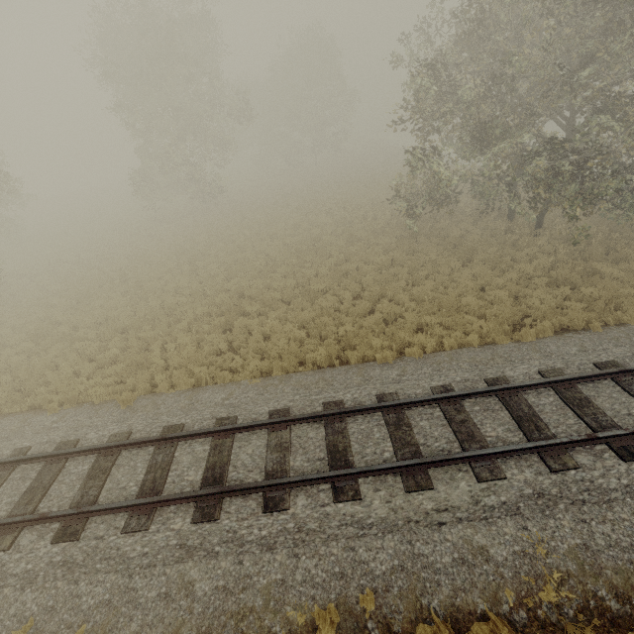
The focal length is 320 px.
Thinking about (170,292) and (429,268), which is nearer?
(429,268)

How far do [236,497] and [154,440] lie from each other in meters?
2.71

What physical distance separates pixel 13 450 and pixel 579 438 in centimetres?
1323

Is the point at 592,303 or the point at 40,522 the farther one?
the point at 592,303

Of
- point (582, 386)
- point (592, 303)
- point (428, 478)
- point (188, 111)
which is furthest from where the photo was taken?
point (188, 111)

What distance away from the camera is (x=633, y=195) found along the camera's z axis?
1241cm

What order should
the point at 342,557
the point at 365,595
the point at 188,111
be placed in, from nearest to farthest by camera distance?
the point at 365,595
the point at 342,557
the point at 188,111

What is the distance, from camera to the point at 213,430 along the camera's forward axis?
7.66 m

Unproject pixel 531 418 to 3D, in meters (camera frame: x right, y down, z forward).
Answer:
(4.73, 2.24, 6.98)

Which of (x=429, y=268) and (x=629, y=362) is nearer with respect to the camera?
(x=629, y=362)

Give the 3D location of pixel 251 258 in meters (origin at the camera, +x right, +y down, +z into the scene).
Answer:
(-3.82, -3.42, 18.38)

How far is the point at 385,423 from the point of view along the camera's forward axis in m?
7.38

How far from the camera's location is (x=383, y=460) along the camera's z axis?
6.69m

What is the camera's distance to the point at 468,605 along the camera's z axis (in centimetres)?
487

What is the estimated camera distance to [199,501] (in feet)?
21.0

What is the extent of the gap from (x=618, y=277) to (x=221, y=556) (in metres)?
15.6

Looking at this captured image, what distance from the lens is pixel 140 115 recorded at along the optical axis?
899 inches

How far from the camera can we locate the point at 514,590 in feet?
16.1

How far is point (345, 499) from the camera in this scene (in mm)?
6074

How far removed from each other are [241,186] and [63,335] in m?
30.4

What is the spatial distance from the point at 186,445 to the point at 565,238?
60.1ft

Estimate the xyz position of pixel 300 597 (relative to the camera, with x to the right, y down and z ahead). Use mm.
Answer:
(-263, 4527, 5109)

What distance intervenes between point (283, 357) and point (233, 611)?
19.8ft
